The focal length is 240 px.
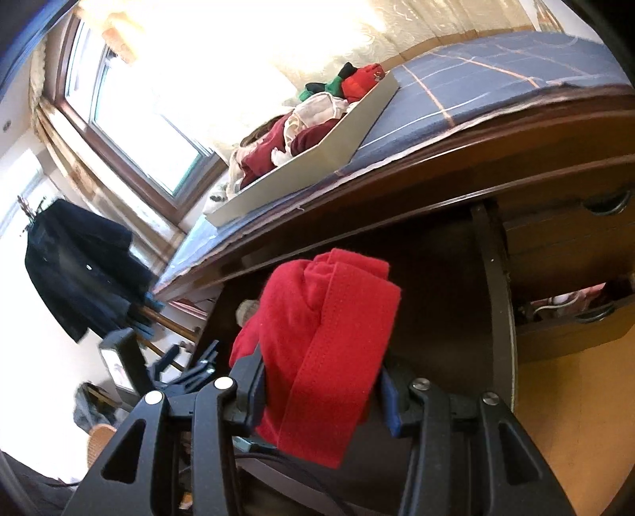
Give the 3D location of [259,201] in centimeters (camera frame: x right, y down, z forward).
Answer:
(-6.9, -8.2, 26.7)

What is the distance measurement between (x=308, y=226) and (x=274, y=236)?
40 mm

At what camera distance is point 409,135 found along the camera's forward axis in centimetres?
14.8

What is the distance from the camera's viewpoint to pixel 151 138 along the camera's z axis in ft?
3.12

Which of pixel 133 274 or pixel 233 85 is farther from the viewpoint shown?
pixel 133 274

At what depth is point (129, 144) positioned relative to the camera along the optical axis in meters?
1.01

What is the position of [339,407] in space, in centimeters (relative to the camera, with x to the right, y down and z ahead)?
(0.7, 4.7, 7.7)

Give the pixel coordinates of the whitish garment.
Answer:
(248, 310)

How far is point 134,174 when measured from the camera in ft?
3.76

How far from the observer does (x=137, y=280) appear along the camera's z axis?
3.354 ft

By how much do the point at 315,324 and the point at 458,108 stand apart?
0.602 feet

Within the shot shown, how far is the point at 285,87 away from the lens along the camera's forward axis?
0.57 meters

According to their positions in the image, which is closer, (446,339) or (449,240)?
(446,339)

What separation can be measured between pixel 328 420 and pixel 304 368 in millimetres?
22

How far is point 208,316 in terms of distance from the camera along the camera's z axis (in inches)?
15.29

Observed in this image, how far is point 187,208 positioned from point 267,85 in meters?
0.92

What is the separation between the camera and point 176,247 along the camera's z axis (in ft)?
4.53

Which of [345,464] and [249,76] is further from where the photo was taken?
[249,76]
